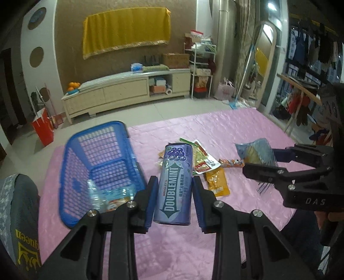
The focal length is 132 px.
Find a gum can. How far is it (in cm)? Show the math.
Pixel: (175, 185)
Edges: (159, 182), (191, 184)
Span in the image = √((191 − 159)² + (184 − 182)²) = 32 px
True span ≈ 2.7 cm
Distance from the camera = focal length × true span / span in the image = 132 × 2.7 / 32 = 11.1 cm
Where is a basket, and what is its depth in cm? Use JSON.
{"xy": [97, 164], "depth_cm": 36.9}
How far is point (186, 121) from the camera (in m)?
0.569
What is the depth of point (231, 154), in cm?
43.2
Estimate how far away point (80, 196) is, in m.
0.235
